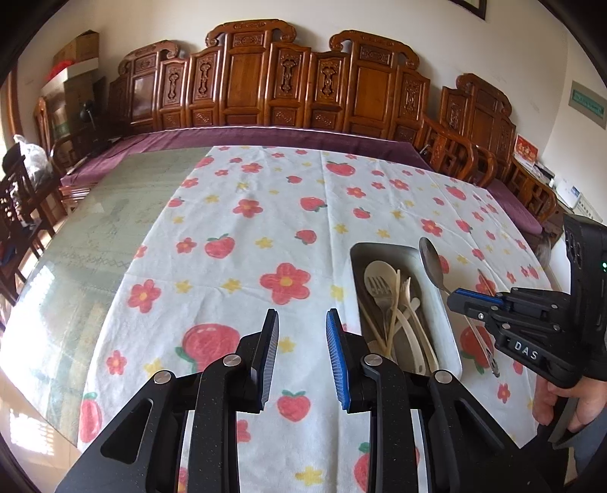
The fork at [379, 290] and pixel [345, 116]: which of them is farther from the lens?
Pixel [345, 116]

Pixel [192, 139] and pixel [107, 320]: which of them is farther from the lens?
Pixel [192, 139]

Pixel [426, 308] and pixel [250, 65]: which of them is farther from the lens?
Pixel [250, 65]

how far is it pixel [192, 139] to the fork at [379, 290]
Approx. 1125 mm

